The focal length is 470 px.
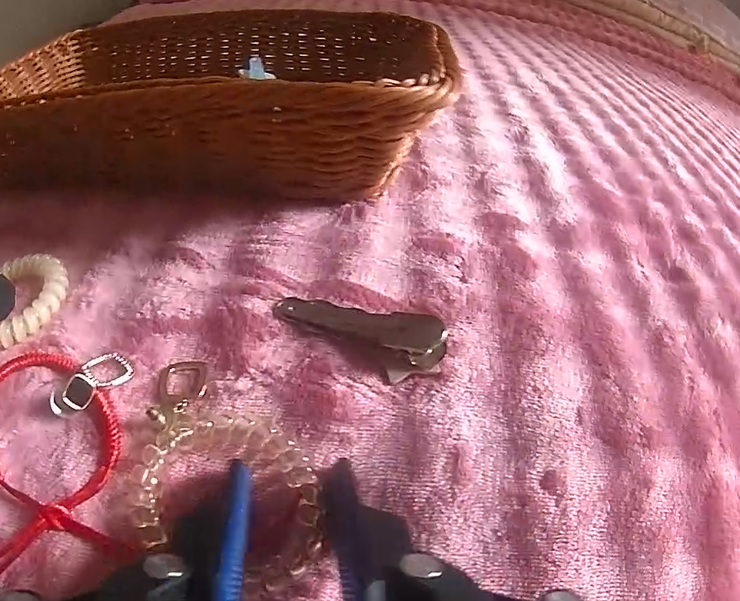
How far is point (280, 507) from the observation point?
109 mm

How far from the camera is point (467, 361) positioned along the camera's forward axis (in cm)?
14.8

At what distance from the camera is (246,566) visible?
9.7cm

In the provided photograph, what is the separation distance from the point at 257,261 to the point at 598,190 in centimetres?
19.7

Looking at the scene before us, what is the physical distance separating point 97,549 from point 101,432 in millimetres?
36

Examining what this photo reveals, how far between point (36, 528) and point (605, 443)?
0.550 ft

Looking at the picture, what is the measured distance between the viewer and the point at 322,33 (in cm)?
28.3

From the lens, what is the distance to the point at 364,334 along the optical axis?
14.7cm

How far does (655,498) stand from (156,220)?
0.708 ft

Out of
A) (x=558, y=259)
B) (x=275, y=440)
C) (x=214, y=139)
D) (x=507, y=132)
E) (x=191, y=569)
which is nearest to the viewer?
(x=191, y=569)

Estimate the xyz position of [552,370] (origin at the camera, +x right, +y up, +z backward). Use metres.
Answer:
(0.061, -0.021, -0.149)

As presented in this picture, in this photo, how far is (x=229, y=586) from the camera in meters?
0.070

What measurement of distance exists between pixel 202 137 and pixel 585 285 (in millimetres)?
163

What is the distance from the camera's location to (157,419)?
12.0cm

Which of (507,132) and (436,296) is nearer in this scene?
(436,296)

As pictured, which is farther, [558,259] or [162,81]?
[558,259]

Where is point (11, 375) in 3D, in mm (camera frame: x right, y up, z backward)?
(-121, -22, -126)

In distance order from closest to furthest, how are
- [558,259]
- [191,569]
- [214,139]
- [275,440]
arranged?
[191,569] → [275,440] → [214,139] → [558,259]

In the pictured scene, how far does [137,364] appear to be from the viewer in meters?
0.136

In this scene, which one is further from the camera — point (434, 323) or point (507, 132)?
point (507, 132)

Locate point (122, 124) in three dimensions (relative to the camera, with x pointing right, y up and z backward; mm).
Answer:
(-95, 74, -162)

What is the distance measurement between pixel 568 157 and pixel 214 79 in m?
0.218

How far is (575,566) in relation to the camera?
102mm
